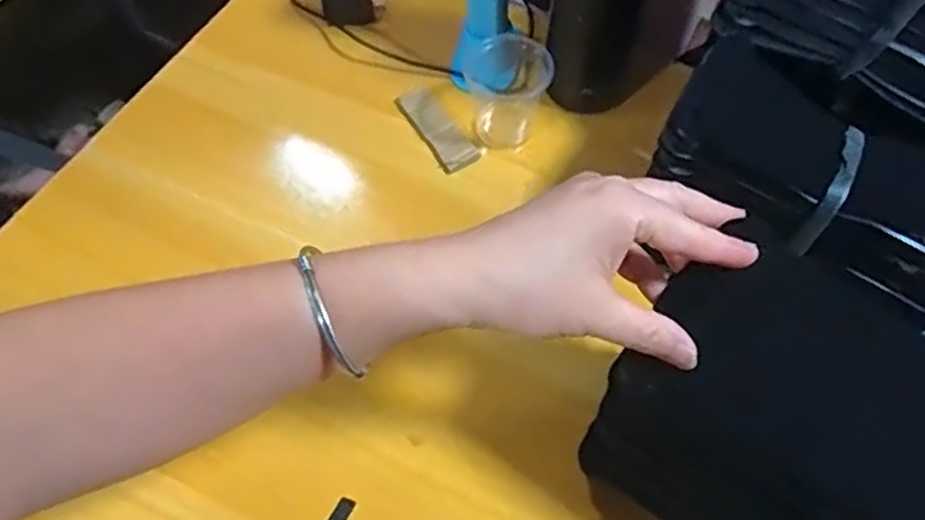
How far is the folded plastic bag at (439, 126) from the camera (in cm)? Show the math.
Edges: (410, 90), (466, 167)
Physical size ≈ 7.4 cm
Size in the image = √((466 − 410)² + (167 − 90)²) = 95 px
Focal length ≈ 700 px
Distance from the camera = focal length × physical size / size in the image = 700 × 7.4 / 95 = 54.5 cm
